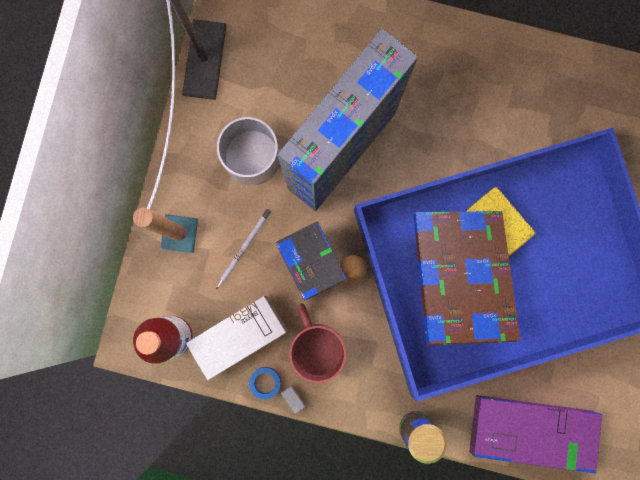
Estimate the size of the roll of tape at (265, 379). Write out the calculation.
True span ≈ 4.7 cm
Edges: (265, 367), (265, 398)
Span in pixels = 398 − 367 = 31 px
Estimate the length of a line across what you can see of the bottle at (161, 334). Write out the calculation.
True span ≈ 6.1 cm
Edges: (158, 317), (167, 360)
Span in pixels = √((167 − 158)² + (360 − 317)²) = 44 px
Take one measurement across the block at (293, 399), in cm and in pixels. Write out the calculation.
True span ≈ 3.9 cm
Edges: (286, 388), (300, 409)
Span in pixels = √((300 − 286)² + (409 − 388)²) = 25 px
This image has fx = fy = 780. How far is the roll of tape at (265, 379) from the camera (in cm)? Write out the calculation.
Depth = focal length × true span ÷ span in pixels = 780 × 4.7 ÷ 31 = 118.3 cm
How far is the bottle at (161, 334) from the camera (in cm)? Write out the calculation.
Depth = focal length × true span ÷ span in pixels = 780 × 6.1 ÷ 44 = 108.1 cm
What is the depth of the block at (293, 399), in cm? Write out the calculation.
Depth = focal length × true span ÷ span in pixels = 780 × 3.9 ÷ 25 = 121.7 cm
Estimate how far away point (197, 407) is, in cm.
204.9
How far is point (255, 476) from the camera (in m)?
2.035
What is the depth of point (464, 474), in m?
2.034
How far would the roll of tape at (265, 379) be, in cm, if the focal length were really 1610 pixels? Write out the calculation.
Depth = focal length × true span ÷ span in pixels = 1610 × 4.7 ÷ 31 = 244.1 cm
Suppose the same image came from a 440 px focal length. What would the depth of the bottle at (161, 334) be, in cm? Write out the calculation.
Depth = focal length × true span ÷ span in pixels = 440 × 6.1 ÷ 44 = 61.0 cm
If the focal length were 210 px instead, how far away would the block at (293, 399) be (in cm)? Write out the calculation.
Depth = focal length × true span ÷ span in pixels = 210 × 3.9 ÷ 25 = 32.8 cm
